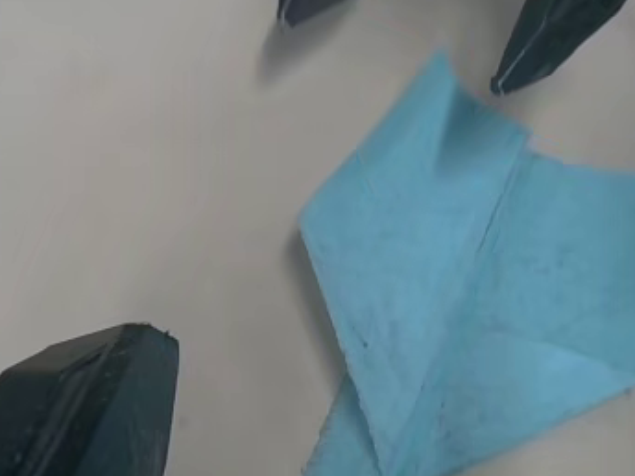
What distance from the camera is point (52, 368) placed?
0.077 m

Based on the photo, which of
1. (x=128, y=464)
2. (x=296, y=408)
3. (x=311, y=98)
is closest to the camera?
(x=128, y=464)

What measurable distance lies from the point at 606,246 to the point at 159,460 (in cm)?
16.2

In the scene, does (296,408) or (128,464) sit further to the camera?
(296,408)

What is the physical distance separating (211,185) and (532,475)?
0.401 feet

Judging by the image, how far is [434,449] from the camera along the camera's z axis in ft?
0.561

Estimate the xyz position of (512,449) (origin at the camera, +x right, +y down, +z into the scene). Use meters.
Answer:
(0.047, 0.051, 0.171)

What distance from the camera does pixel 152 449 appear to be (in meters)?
0.088

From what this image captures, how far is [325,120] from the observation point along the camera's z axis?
23.9cm

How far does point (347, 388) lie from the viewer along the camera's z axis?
0.591 feet

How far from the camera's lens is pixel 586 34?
200 millimetres

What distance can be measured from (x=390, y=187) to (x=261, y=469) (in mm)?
94

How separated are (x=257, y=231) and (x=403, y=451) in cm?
7.6

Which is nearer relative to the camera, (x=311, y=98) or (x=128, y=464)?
(x=128, y=464)

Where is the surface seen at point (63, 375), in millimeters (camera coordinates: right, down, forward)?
(-26, 14, 74)

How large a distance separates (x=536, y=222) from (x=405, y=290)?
0.161 feet

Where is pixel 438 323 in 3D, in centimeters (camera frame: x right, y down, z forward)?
(3.2, 2.3, 19.1)

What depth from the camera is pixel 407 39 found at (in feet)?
0.871

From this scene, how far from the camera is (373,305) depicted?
195 millimetres

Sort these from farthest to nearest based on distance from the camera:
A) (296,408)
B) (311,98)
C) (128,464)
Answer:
1. (311,98)
2. (296,408)
3. (128,464)

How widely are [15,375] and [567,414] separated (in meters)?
0.142

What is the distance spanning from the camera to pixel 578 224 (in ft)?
0.709
